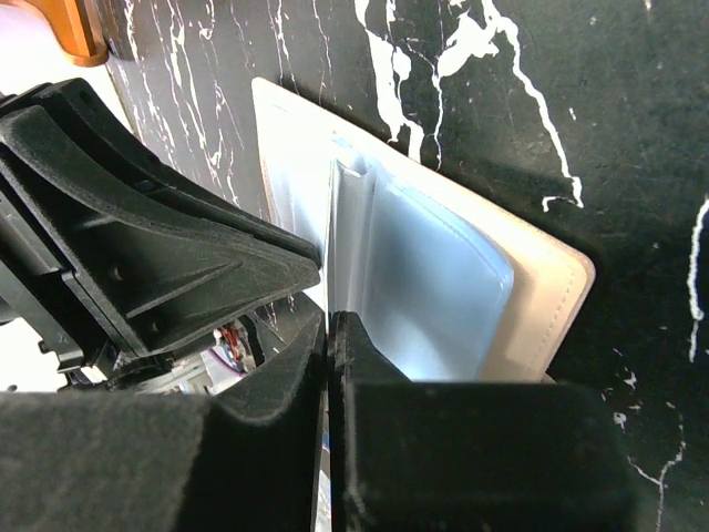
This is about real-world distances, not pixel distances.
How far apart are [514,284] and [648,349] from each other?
3.2cm

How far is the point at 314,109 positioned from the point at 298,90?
1.6 cm

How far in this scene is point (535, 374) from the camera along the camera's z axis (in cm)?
11.8

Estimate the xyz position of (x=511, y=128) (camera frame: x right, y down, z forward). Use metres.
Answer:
(0.037, -0.034, 0.103)

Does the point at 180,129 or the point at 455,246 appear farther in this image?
the point at 180,129

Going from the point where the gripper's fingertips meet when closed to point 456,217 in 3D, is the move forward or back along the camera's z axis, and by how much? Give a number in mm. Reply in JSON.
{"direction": "back", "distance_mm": 29}

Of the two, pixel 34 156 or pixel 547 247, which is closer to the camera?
pixel 547 247

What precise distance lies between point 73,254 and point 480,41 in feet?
0.465

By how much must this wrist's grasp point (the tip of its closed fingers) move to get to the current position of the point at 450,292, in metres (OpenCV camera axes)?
(0.037, -0.010, -0.016)

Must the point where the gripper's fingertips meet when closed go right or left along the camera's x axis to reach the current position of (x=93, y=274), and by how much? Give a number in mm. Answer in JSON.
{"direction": "left", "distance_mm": 85}

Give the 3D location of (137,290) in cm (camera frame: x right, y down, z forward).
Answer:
(-8.7, 0.8, 17.3)

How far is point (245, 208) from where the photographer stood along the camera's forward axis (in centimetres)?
28.0

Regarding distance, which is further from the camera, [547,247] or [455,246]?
[455,246]

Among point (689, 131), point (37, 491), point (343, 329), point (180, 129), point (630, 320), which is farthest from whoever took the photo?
point (180, 129)

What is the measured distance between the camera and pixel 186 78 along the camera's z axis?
0.279 m

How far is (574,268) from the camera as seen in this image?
0.323 feet

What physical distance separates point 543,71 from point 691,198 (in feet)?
0.127

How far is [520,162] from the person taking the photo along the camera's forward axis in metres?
0.105

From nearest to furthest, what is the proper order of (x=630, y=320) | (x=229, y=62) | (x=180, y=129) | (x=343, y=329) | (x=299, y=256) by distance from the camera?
(x=630, y=320) → (x=343, y=329) → (x=299, y=256) → (x=229, y=62) → (x=180, y=129)

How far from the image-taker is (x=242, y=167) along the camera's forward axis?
258 millimetres

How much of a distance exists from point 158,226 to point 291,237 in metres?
0.056

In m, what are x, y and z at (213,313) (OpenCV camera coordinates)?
(-0.061, 0.018, 0.187)

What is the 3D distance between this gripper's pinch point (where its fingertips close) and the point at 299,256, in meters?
0.043

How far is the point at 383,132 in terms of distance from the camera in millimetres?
142

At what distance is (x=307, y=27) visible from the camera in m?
0.154

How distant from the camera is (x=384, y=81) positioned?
0.132 metres
